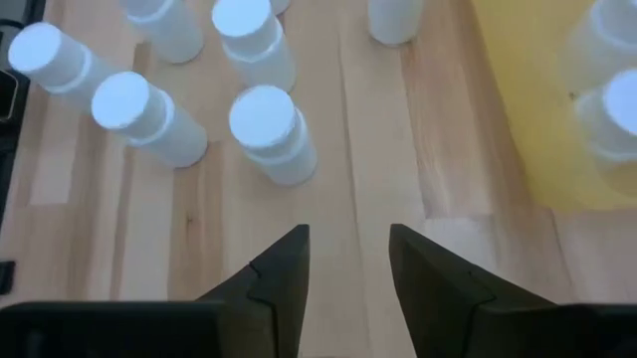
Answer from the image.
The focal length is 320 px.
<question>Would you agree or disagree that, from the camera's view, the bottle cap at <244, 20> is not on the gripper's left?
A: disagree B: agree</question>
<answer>A: disagree</answer>
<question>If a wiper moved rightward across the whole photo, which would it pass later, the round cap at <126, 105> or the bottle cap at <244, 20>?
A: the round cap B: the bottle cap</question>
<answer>B: the bottle cap</answer>
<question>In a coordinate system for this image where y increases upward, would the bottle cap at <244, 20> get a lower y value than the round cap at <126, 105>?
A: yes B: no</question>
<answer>B: no</answer>
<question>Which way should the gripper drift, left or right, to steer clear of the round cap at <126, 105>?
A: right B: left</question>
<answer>A: right</answer>
